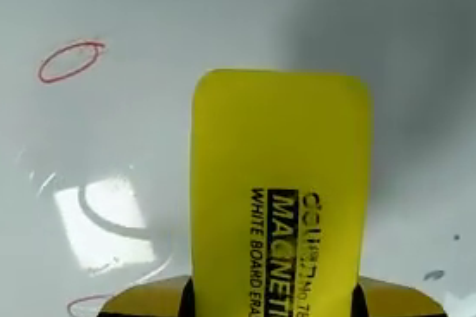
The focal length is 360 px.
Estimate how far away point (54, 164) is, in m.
0.182
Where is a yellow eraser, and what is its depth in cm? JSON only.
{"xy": [281, 138], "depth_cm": 8.7}
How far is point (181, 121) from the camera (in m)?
0.184
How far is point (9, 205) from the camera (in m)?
0.183
